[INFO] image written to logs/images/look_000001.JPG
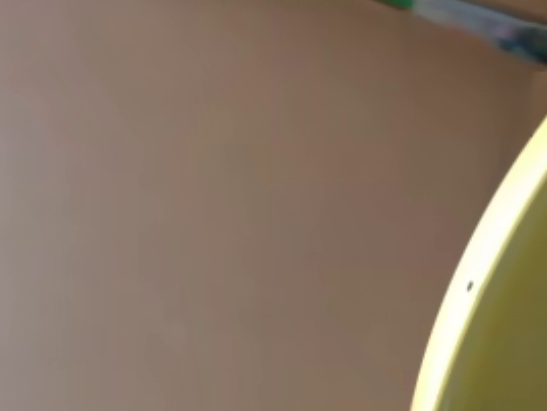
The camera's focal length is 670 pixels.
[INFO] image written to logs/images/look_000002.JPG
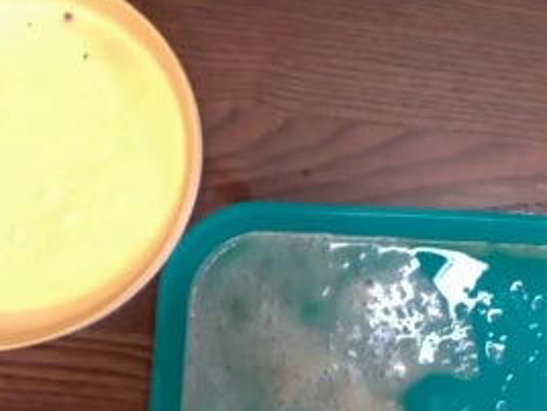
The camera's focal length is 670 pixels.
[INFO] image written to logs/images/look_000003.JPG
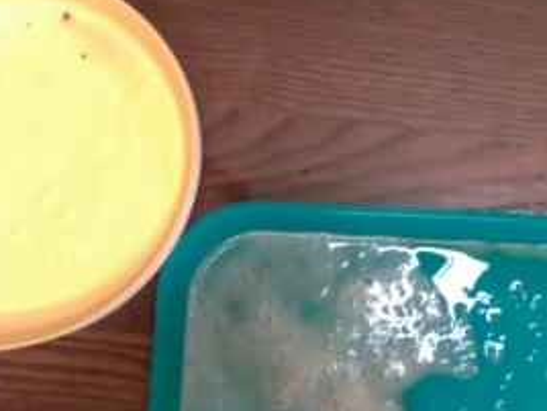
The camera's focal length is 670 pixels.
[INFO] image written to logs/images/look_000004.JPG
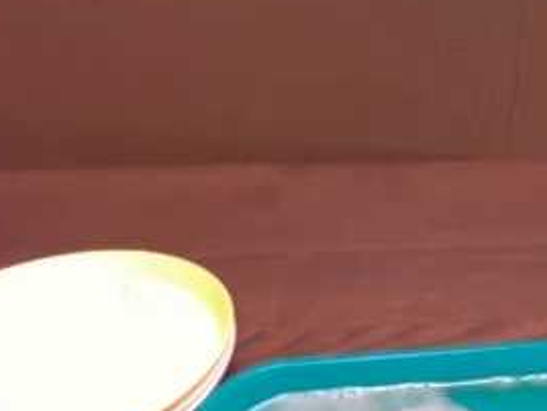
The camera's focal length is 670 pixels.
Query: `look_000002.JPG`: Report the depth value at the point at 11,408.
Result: About 35.3 centimetres.
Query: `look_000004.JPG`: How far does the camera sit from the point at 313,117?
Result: Looks like 62.1 centimetres.
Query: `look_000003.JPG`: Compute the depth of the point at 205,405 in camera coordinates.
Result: The point at 205,405 sits about 33.9 centimetres away.
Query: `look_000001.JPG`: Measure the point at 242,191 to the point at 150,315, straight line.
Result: About 15.4 centimetres apart.
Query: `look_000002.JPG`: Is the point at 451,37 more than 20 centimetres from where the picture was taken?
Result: yes
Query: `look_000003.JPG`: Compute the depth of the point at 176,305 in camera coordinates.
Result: About 34.4 centimetres.
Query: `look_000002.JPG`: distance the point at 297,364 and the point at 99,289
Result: Estimated: 10.3 centimetres.
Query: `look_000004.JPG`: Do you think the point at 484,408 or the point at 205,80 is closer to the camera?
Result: The nearer one is the point at 484,408.
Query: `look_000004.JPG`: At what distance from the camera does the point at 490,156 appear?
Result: I'd say 61.4 centimetres.
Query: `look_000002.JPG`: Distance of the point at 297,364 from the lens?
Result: Around 33.8 centimetres.
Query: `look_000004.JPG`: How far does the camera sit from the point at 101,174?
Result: Roughly 64.0 centimetres from the viewpoint.
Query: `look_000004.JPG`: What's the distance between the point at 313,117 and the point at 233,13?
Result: About 11.2 centimetres.
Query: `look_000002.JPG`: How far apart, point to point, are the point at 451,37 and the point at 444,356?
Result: That's roughly 17.6 centimetres.
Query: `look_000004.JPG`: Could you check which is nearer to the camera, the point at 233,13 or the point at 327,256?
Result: The point at 327,256 is closest.
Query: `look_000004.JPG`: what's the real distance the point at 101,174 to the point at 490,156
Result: Straight line: 35.9 centimetres.
